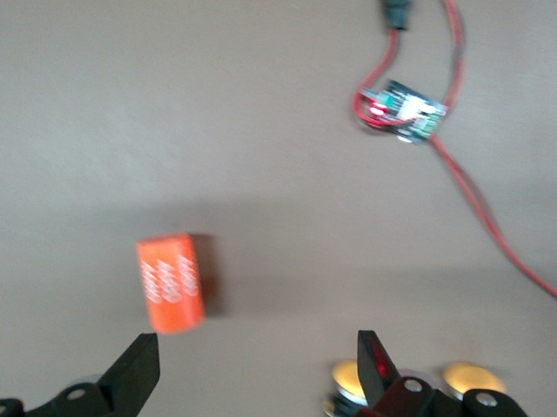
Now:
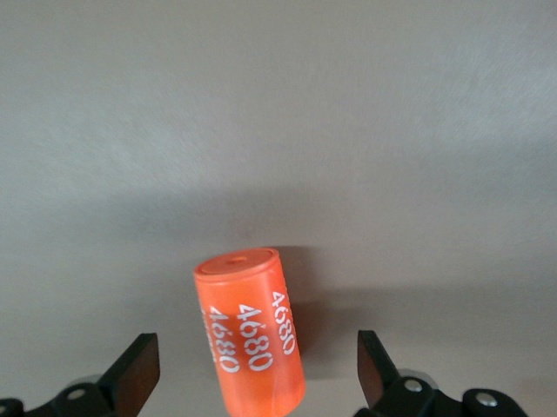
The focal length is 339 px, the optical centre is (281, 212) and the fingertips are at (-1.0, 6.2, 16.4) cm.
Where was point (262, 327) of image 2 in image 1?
[175, 278]
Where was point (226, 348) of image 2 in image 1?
[153, 288]
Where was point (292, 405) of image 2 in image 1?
[193, 327]
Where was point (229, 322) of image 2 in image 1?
[155, 273]
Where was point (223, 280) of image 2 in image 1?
[153, 247]
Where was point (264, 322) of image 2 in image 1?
[177, 275]
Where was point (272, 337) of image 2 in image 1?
[182, 284]
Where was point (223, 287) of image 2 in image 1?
[153, 251]
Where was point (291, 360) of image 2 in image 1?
[194, 300]
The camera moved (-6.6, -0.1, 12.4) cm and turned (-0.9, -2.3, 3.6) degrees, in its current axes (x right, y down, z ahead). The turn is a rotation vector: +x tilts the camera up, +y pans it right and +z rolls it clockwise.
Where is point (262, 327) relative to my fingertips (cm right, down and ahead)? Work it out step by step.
Match in image 1: (175, 278)
Lens distortion: small
Corrected for the turn = (175, 278) rotated by (0.9, 2.3, -3.6) degrees = (194, 278)
Disparity in x = 194 - 262 = -68 px
Pixels from centre = 194 - 281 = -87 px
Depth = (focal length × move right - pixels from centre × move ahead) / disparity = (339 × (-6.6) - (-87) × 12.4) / (-68) = (-2237.4 - (-1078.8)) / (-68) = -1158.6 / (-68) = 17.0 cm
Right of the camera = (x - centre x) × depth / focal length = (262 - 281) × 17.0 / 339 = -1.0 cm
Down from the camera = (y - centre y) × depth / focal length = (327 - 212) × 17.0 / 339 = 5.8 cm
Offset = (right, down, depth) - fingertips = (-1.0, 5.8, 17.0) - (-1.0, 6.2, 16.4) = (0.0, -0.4, 0.6) cm
Between the fingers? maybe
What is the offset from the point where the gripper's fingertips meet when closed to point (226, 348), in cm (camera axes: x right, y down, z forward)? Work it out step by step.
Match in image 1: (153, 288)
Lens distortion: small
Corrected for the turn = (153, 288) rotated by (0.9, 2.3, -3.6) degrees = (173, 289)
Disparity in y = 289 - 348 = -59 px
Pixels from centre = 289 - 212 = 77 px
Depth = (focal length × move down - pixels from centre × move ahead) / disparity = (339 × (-0.1) - 77 × 12.4) / (-59) = (-33.9 - 954.8) / (-59) = -988.7 / (-59) = 16.8 cm
Right of the camera = (x - centre x) × depth / focal length = (226 - 281) × 16.8 / 339 = -2.7 cm
Down from the camera = (y - centre y) × depth / focal length = (348 - 212) × 16.8 / 339 = 6.7 cm
Offset = (right, down, depth) - fingertips = (-2.7, 6.7, 16.8) - (-1.0, 6.2, 16.4) = (-1.7, 0.5, 0.4) cm
Between the fingers? yes
